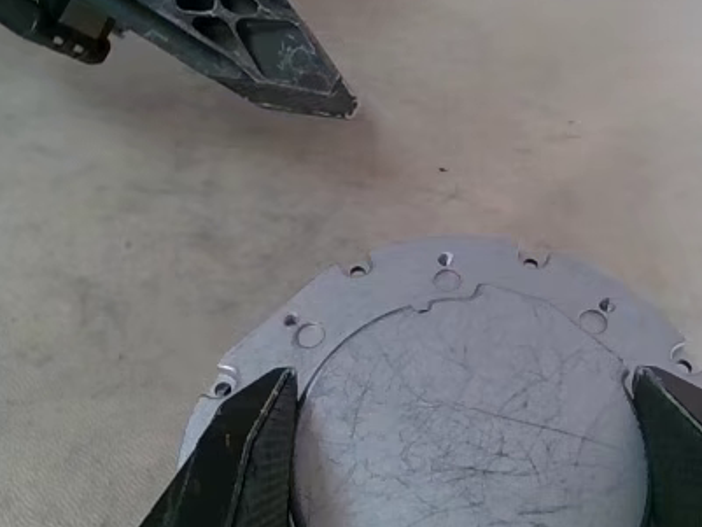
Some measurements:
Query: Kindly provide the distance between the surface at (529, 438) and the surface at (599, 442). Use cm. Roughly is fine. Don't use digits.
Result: One centimetre
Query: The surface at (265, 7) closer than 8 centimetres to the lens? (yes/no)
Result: No
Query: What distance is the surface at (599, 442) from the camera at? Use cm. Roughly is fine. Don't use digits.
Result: Ten centimetres
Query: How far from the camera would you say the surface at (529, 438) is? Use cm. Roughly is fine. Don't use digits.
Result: Ten centimetres
